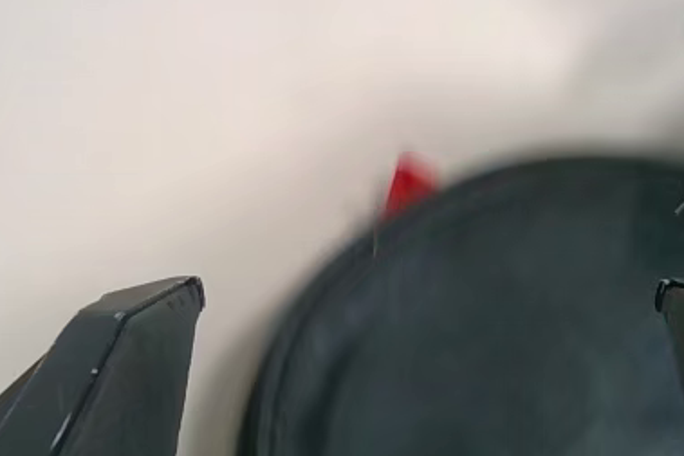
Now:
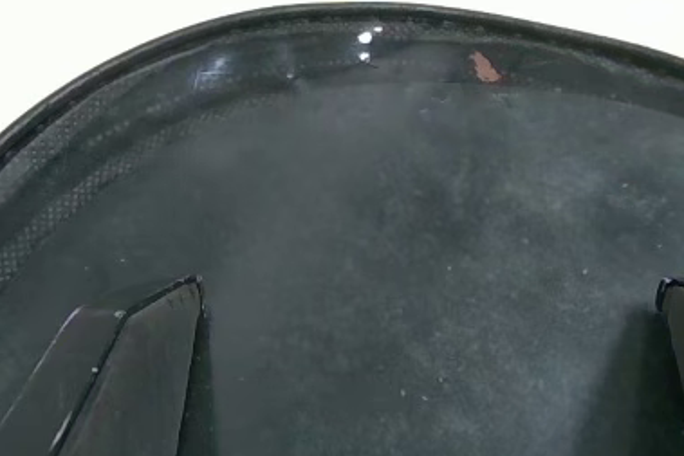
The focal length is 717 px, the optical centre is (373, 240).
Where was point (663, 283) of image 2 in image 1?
on the gripper
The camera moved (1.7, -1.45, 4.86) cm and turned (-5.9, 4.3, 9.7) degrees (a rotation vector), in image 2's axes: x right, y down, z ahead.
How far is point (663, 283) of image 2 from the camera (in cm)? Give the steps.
Match in image 1: it moves with the camera, so can't triangulate
Depth by eye: about 10.8 cm
